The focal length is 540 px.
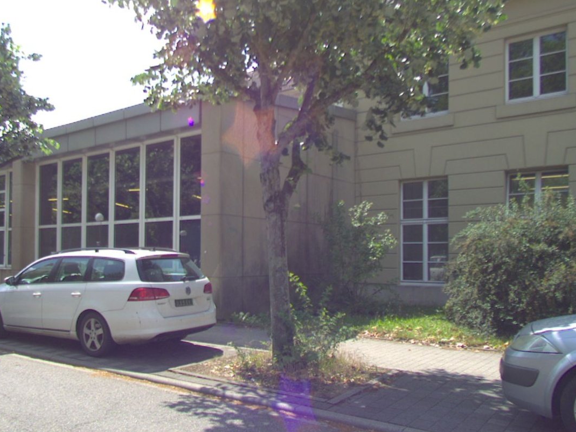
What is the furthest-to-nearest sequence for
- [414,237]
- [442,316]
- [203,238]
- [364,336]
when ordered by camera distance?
1. [414,237]
2. [203,238]
3. [442,316]
4. [364,336]

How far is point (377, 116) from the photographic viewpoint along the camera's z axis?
6482 mm

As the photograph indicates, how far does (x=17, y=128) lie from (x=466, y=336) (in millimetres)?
10096

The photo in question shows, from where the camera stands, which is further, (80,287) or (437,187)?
(437,187)

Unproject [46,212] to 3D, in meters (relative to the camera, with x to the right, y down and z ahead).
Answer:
(-7.39, -0.13, 15.64)

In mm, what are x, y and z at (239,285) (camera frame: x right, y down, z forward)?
(-1014, 1403, 11088)

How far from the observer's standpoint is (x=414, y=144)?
49.3 ft

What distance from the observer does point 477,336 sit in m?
8.61

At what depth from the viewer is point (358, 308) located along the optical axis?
11385 millimetres

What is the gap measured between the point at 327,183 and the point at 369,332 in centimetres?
582

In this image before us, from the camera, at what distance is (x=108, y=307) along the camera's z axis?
6896 millimetres

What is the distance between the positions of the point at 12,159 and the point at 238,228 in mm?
5825

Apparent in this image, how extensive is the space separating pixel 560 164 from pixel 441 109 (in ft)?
24.9

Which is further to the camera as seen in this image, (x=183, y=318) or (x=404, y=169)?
(x=404, y=169)

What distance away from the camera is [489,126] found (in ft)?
46.1

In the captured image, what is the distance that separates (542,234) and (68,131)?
10882 mm

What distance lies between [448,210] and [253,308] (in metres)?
7.03

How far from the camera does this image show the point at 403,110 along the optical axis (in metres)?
6.17

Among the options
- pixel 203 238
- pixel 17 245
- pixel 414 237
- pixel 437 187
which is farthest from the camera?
pixel 414 237

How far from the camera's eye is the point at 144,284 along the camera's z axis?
22.5ft

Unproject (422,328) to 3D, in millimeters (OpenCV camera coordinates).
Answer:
(2223, 1856, 9406)

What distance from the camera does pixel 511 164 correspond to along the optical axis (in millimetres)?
13756
